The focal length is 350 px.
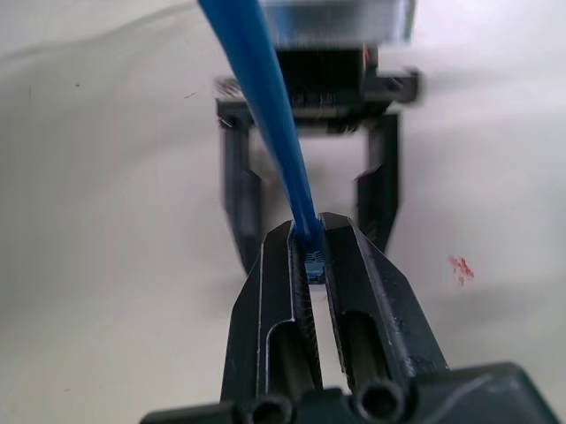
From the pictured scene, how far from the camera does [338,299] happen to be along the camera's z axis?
6.6 centimetres

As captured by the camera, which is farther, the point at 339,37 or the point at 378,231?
the point at 378,231

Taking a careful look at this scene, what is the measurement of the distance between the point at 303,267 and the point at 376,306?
2.2 cm

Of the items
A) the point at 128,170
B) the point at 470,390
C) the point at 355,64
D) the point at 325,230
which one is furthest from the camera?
the point at 128,170

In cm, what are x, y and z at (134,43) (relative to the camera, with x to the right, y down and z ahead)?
(-9.2, -10.8, 22.2)

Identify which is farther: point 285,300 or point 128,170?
point 128,170

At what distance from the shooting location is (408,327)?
61mm

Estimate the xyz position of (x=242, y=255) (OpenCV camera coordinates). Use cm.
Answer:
(-1.5, 1.9, 15.0)

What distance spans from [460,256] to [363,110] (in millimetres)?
87

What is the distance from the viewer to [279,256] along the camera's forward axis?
0.08 meters

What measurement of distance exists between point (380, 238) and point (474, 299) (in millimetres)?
62

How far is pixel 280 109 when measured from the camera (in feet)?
0.18

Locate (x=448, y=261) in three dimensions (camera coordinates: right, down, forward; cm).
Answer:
(8.2, 2.4, 16.6)

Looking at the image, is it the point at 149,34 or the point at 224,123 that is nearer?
the point at 224,123

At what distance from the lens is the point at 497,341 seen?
0.16 m

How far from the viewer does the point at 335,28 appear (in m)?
0.09

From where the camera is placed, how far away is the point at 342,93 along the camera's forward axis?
0.434ft

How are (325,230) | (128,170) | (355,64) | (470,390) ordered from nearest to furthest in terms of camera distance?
1. (470,390)
2. (325,230)
3. (355,64)
4. (128,170)

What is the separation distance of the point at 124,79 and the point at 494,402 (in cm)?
23.6

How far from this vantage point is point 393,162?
0.479 feet

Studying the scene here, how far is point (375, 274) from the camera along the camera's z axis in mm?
70

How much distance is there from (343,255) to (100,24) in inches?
9.54
